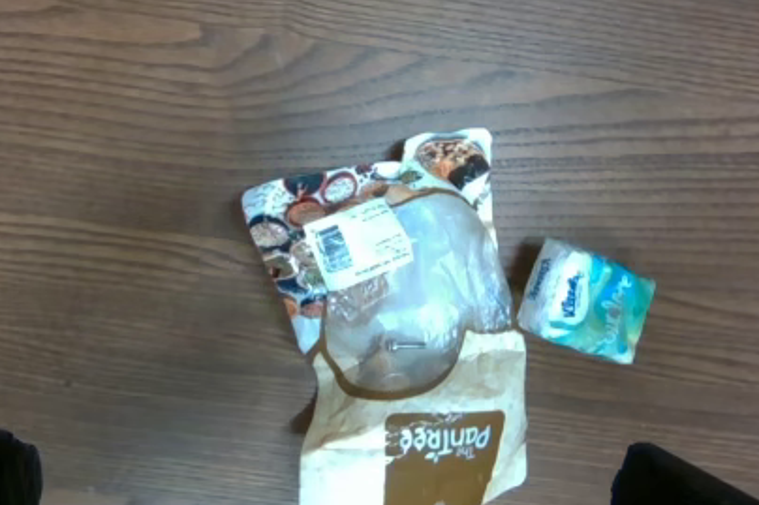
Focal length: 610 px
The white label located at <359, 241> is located 23 cm from the end effector's fingertips.
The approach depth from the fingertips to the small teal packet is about 21 cm.
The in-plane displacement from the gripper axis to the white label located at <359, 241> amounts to 2 cm to the right and 6 cm down.
